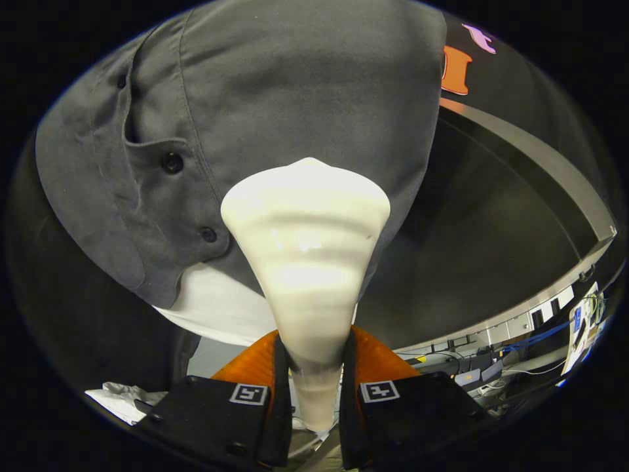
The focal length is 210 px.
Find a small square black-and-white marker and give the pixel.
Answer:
(247, 393)

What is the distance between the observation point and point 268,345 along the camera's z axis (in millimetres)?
114

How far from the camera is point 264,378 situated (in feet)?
0.264

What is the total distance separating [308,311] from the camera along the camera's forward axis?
0.112 meters

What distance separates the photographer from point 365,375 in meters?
0.081

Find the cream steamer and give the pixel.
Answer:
(306, 256)

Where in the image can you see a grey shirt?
[284, 92]

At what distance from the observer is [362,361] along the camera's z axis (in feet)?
0.312
